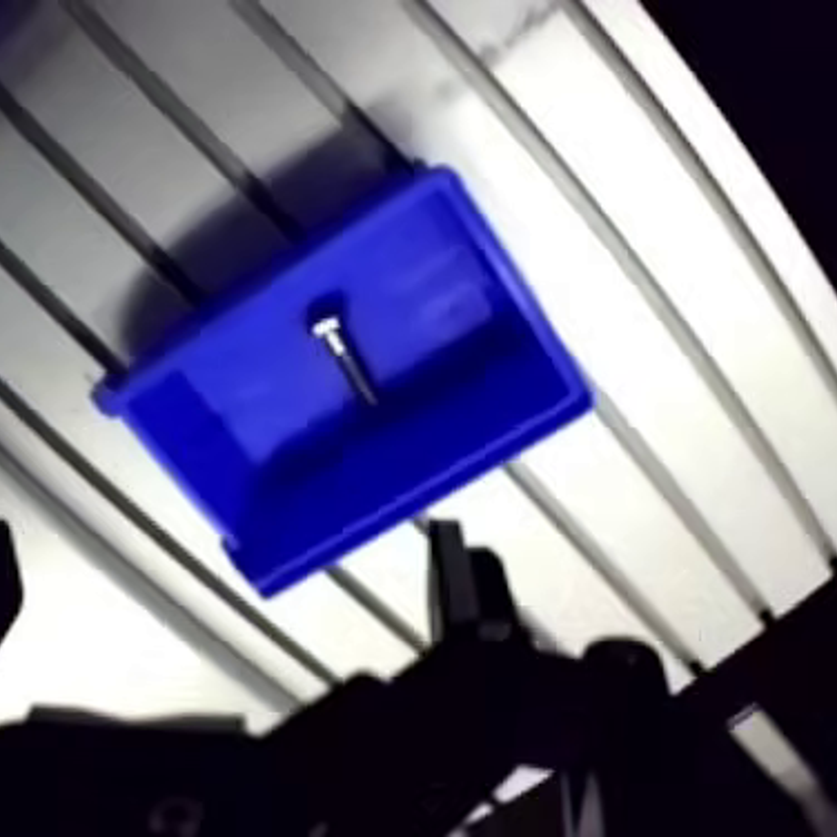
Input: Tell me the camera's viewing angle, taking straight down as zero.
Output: approx. 22°
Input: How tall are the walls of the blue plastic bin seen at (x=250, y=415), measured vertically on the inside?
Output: approx. 7.3 centimetres
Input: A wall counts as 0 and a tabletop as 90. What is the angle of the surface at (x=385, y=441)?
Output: approx. 9°
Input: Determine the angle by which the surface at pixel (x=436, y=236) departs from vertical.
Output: approx. 87°
